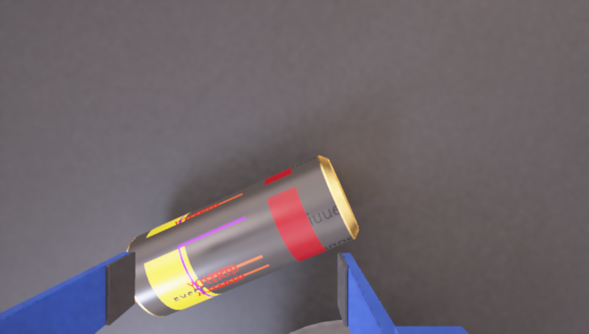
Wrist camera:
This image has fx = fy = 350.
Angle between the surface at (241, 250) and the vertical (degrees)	88°
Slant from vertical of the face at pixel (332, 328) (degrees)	13°
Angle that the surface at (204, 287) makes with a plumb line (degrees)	59°
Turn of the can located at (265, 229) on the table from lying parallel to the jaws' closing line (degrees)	25°
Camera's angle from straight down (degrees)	8°
